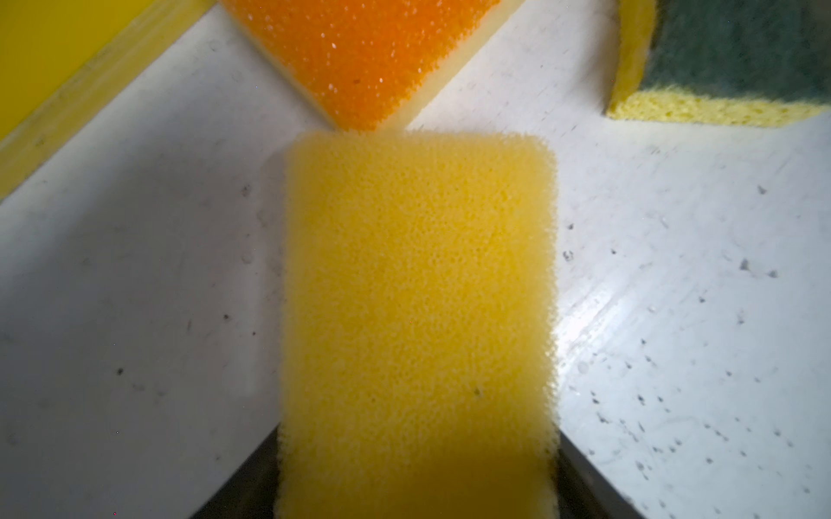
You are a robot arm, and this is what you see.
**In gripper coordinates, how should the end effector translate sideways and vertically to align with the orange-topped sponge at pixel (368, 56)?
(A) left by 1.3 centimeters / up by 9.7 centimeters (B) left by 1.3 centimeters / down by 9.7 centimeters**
(A) left by 1.3 centimeters / up by 9.7 centimeters

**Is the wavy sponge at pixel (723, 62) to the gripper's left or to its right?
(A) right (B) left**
(A) right

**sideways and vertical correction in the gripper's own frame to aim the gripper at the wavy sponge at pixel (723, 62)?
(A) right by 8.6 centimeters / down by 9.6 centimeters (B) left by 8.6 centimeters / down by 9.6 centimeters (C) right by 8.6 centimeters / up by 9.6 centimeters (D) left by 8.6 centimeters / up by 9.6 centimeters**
(C) right by 8.6 centimeters / up by 9.6 centimeters

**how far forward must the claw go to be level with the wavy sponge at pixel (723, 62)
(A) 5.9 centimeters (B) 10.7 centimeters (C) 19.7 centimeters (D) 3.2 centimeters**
(D) 3.2 centimeters

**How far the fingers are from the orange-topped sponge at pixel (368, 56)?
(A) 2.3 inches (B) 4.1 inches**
(B) 4.1 inches

